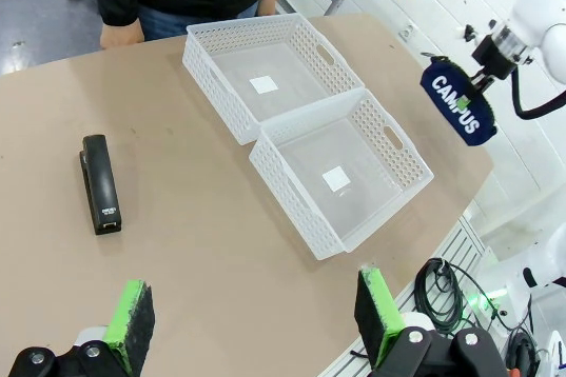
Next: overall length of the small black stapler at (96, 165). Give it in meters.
0.117 meters
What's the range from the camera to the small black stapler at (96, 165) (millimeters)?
426 millimeters
